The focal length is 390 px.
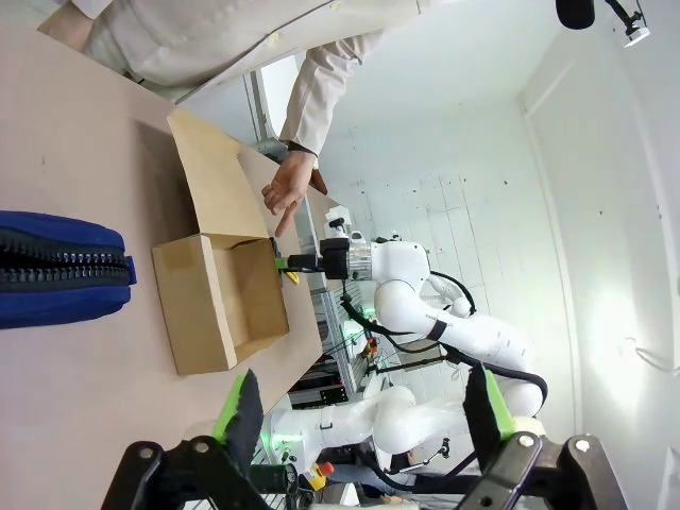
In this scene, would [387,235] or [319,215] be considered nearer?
[319,215]

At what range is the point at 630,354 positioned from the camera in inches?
82.84

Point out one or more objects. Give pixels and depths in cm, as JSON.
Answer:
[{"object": "box", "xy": [213, 307], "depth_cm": 47.5}]

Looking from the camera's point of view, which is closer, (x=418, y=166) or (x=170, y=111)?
(x=170, y=111)

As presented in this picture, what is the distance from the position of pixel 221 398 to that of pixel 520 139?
3.48 m

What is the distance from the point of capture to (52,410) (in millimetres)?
276

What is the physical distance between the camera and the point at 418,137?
3337 mm

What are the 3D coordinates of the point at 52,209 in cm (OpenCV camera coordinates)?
(-30.8, -5.5, 33.0)

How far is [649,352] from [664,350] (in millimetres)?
190

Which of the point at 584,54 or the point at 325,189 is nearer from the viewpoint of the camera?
the point at 584,54

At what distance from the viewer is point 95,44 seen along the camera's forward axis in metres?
0.51

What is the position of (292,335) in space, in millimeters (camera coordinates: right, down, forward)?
(-117, 185, 944)

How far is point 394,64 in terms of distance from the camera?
234.0 centimetres

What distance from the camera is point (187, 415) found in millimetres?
482

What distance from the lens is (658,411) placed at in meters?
1.71

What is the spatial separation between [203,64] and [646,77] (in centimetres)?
200.5

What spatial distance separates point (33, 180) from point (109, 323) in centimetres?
18.6

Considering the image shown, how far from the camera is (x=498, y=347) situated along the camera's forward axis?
2.449ft
